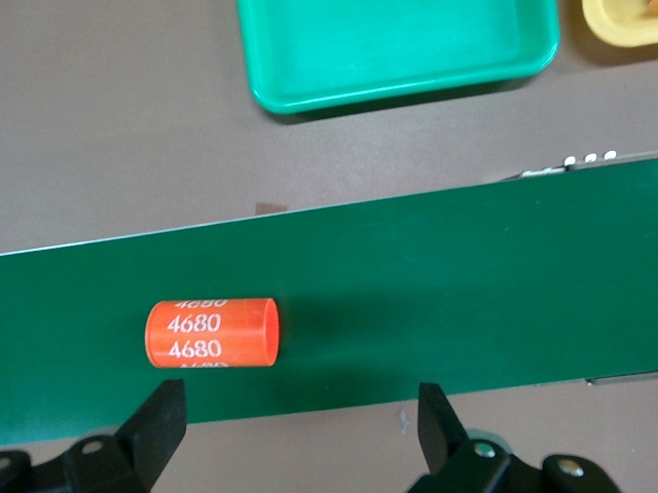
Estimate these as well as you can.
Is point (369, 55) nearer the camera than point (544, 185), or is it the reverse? point (544, 185)
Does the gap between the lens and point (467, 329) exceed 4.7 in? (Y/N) Y.
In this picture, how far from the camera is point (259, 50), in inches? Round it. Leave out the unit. 13
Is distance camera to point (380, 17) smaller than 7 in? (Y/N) N.
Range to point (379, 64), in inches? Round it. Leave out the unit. 14
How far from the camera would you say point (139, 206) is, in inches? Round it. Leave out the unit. 14
